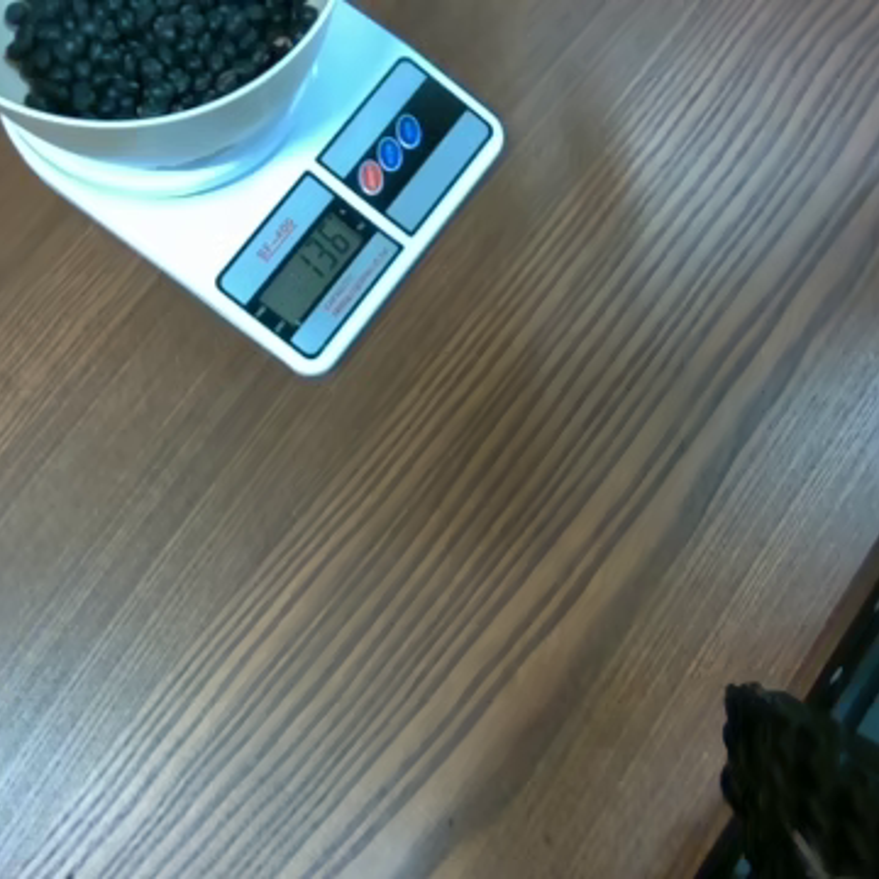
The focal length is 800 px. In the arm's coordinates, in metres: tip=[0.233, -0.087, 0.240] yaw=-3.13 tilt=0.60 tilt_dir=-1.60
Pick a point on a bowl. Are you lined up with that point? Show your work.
Bowl: pixel (167, 147)
Where the gripper would land if it went straight down: (356, 604)
Offset right in the image ≈ -0.071 m
Offset up in the image ≈ 0.167 m
Image right, in the arm's axes = (cos(yaw), sin(yaw)) = (cos(-3.13), sin(-3.13)) = (-1.000, -0.012)
Image up, in the arm's axes = (-sin(yaw), cos(yaw)) = (0.012, -1.000)
Move = offset right * image right + offset up * image up = -0.071 * (-1.000, -0.012) + 0.167 * (0.012, -1.000) = (0.073, -0.166) m
Target = tip + move = (0.233, -0.087) + (0.073, -0.166) = (0.306, -0.253) m
Length of the move = sqrt(0.073^2 + (-0.166)^2) = 0.181 m
Lined up (within 0.02 m)? 0.181 >= 0.02, so no
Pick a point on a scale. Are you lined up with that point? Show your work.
Scale: pixel (291, 228)
Where the gripper would land if it went straight down: (356, 604)
Offset right in the image ≈ -0.030 m
Offset up in the image ≈ 0.161 m
Image right, in the arm's axes = (cos(yaw), sin(yaw)) = (cos(-3.13), sin(-3.13)) = (-1.000, -0.012)
Image up, in the arm's axes = (-sin(yaw), cos(yaw)) = (0.012, -1.000)
Move = offset right * image right + offset up * image up = -0.030 * (-1.000, -0.012) + 0.161 * (0.012, -1.000) = (0.032, -0.161) m
Target = tip + move = (0.233, -0.087) + (0.032, -0.161) = (0.265, -0.248) m
Length of the move = sqrt(0.032^2 + (-0.161)^2) = 0.164 m
Lined up (within 0.02 m)? 0.164 >= 0.02, so no
